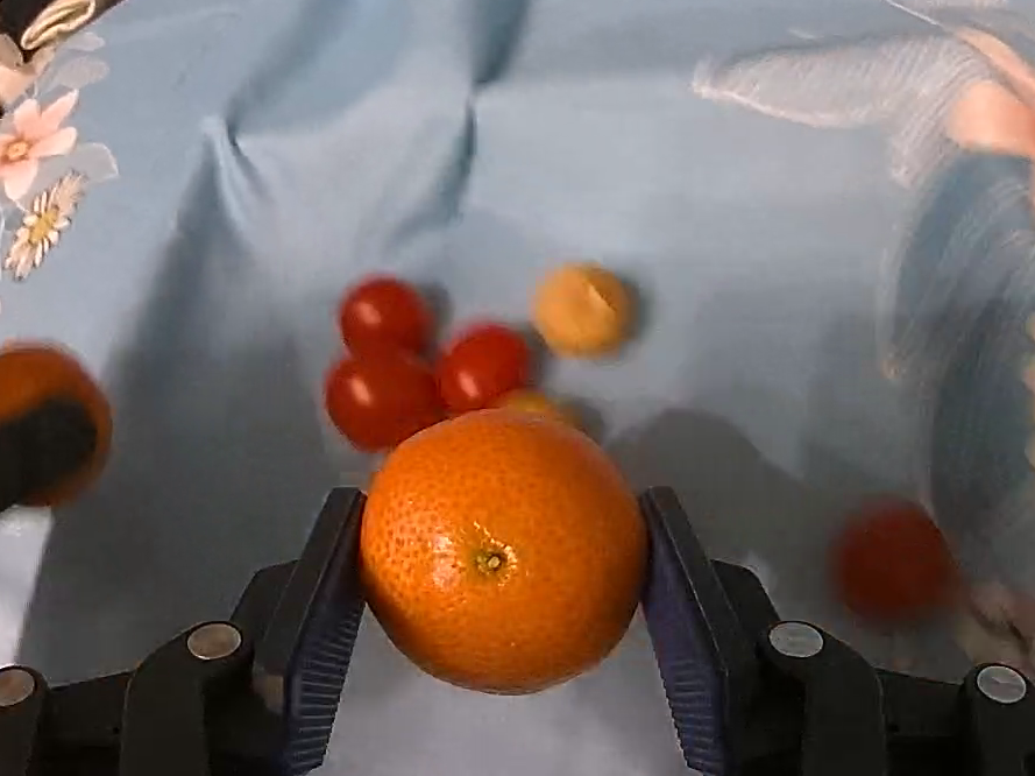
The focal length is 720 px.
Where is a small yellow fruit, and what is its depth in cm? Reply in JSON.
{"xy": [582, 308], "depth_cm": 19.1}
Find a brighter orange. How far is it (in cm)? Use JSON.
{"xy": [504, 548], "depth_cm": 9.2}
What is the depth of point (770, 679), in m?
0.071
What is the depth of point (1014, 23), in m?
0.214
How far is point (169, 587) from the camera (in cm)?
19.8
